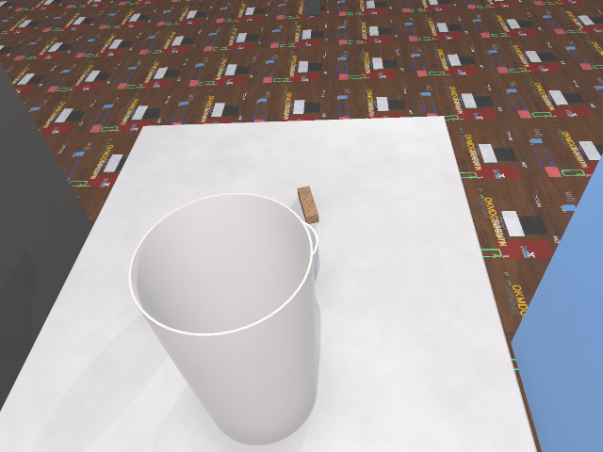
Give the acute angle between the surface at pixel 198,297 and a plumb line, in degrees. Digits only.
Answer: 2
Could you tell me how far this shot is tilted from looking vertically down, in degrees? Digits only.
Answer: 44
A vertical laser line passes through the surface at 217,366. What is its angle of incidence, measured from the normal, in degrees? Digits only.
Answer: 88
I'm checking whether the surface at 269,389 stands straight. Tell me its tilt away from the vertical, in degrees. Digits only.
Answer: 2
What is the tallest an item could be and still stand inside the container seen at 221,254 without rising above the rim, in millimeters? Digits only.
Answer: 205
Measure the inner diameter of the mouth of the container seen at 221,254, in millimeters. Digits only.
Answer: 124
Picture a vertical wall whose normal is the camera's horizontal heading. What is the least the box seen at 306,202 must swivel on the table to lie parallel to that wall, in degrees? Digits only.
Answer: 79
